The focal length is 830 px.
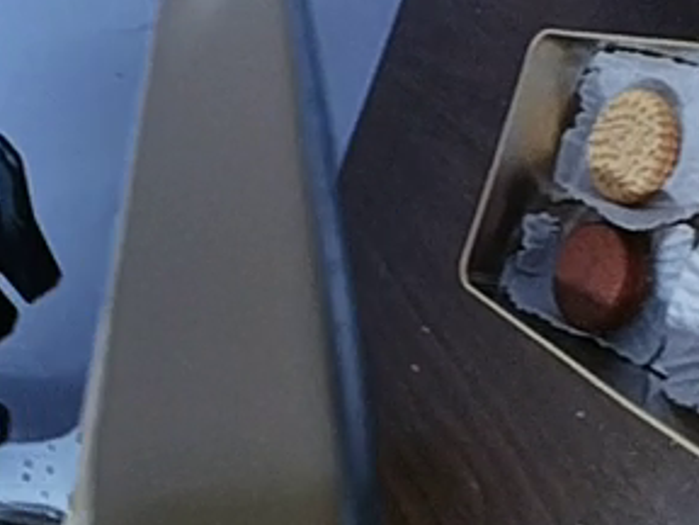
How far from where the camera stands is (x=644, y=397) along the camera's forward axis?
280 millimetres

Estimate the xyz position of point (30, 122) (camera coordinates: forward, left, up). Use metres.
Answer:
(0.594, 0.245, 0.105)

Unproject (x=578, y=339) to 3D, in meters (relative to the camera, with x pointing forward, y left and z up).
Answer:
(0.322, -0.092, -0.032)

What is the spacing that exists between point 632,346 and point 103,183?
1.500ft

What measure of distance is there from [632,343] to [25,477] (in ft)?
1.40

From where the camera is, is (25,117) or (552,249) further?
(25,117)

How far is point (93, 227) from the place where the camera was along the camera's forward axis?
65.0cm

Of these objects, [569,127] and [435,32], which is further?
[435,32]

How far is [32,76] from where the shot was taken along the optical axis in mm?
579

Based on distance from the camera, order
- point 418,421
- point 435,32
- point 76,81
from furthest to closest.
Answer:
1. point 76,81
2. point 435,32
3. point 418,421

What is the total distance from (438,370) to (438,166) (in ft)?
0.40

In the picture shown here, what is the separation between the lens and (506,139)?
0.35 meters

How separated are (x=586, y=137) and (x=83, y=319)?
472mm

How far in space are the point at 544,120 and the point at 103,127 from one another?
383mm

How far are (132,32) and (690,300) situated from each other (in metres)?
0.46

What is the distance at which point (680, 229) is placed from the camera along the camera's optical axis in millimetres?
302

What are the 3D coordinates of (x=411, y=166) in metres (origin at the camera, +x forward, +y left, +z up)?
(0.522, -0.039, 0.060)

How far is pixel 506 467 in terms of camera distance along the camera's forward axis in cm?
38.1

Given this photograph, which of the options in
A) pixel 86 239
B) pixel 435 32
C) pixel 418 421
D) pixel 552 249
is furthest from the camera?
pixel 86 239

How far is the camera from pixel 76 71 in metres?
0.59

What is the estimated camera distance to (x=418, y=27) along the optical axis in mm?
548

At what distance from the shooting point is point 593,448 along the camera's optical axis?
33.2 cm
